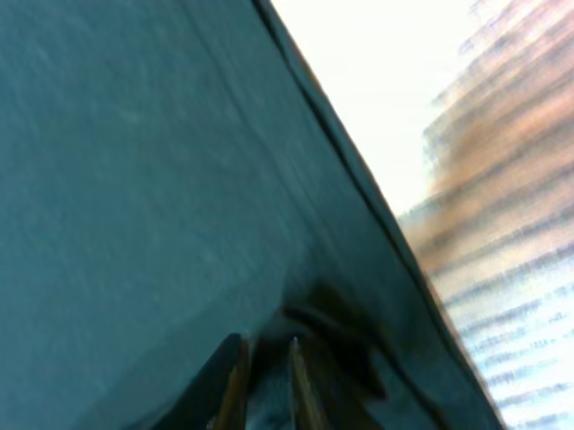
Should the hand be moved left or right to match up with the black fabric seen at (x=133, y=192)?
Left.
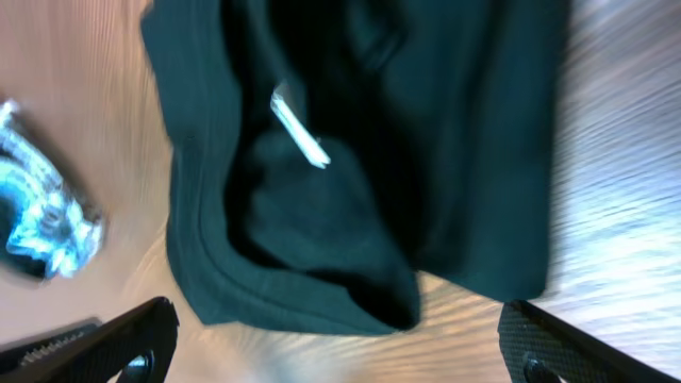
Should the hand be moved left or right to match up with the black garment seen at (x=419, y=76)?
Right.
